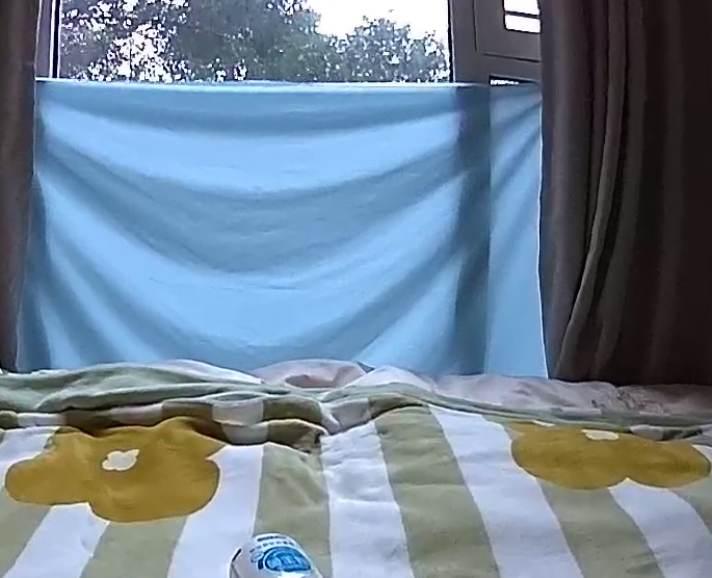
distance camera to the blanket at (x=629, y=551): 49.0 cm
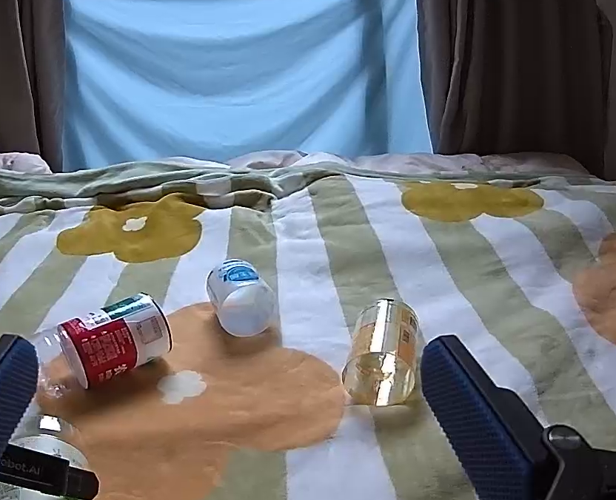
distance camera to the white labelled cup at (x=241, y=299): 44.0 cm
